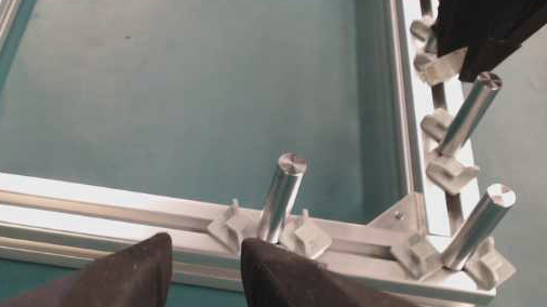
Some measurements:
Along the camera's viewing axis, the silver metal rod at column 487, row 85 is 323mm out.
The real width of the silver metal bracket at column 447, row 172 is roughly 22mm.
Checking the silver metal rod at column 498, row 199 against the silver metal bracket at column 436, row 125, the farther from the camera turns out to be the silver metal bracket.
